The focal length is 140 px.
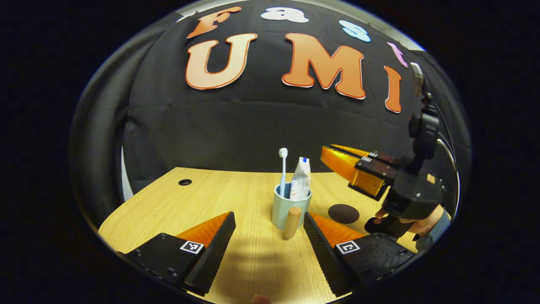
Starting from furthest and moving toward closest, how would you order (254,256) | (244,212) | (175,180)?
(175,180) > (244,212) > (254,256)

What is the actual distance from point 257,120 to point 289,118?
0.397ft

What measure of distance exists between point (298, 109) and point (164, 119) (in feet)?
1.94

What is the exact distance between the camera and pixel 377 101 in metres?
0.46

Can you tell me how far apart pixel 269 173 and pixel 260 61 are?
0.53 meters

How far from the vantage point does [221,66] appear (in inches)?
15.38

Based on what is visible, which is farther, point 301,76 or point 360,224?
point 301,76

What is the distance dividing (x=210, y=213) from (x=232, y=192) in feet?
0.42

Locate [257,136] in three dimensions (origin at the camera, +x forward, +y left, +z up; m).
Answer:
(0.516, 0.049, 0.080)

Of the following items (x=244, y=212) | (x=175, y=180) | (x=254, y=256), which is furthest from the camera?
(x=175, y=180)

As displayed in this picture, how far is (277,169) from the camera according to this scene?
0.58m

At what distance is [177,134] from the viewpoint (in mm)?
494

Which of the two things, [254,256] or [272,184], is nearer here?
[254,256]

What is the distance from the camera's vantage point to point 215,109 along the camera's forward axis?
1.523 feet

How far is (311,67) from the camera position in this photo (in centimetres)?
39.8

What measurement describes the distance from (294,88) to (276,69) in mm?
105

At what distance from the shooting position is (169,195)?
35.7 cm

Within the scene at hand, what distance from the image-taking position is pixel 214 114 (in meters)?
0.47

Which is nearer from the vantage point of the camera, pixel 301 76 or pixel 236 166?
pixel 301 76

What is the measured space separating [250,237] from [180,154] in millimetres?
515

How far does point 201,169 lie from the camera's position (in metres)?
0.57

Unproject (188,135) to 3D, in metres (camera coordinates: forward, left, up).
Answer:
(0.502, 0.348, 0.095)

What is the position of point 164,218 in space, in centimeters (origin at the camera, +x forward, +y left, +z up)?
(24.6, 29.1, -19.8)
